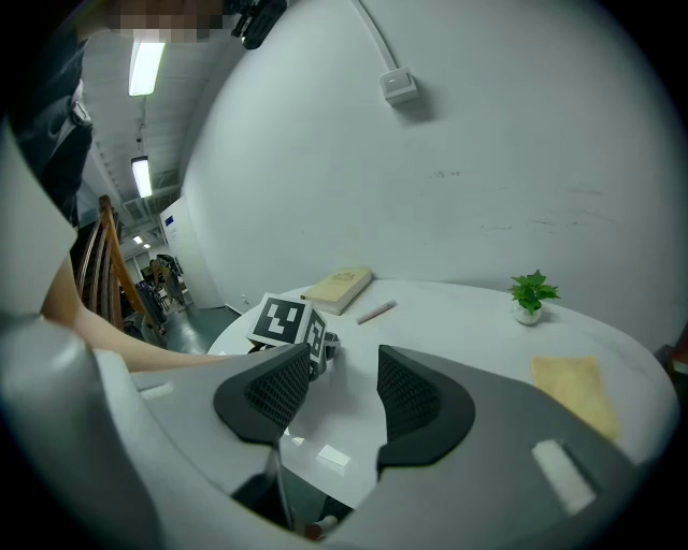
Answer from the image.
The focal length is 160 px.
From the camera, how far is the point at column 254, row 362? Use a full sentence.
Looking through the camera, the point at column 254, row 362 is about 63 mm away.
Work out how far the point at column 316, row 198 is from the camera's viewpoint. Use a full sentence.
From the viewpoint of this photo, the point at column 316, row 198 is 596 mm away.
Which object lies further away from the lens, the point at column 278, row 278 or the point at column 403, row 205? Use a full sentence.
When the point at column 278, row 278 and the point at column 403, row 205 are compared by camera distance, the farther is the point at column 278, row 278.
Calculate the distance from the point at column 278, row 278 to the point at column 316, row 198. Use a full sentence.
The actual distance between the point at column 278, row 278 and the point at column 316, row 198 is close to 615 mm.
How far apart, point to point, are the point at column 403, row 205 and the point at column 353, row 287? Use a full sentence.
Going straight from the point at column 403, row 205 to the point at column 353, row 287 covers 289 mm.
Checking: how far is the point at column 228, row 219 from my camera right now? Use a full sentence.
In this image, the depth of the point at column 228, row 219 is roughly 1122 mm.
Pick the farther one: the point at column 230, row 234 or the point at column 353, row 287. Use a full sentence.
Measured from the camera, the farther of the point at column 230, row 234 and the point at column 353, row 287 is the point at column 230, row 234.
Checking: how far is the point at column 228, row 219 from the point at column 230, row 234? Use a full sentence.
The actual distance between the point at column 228, row 219 and the point at column 230, row 234 is close to 135 mm.
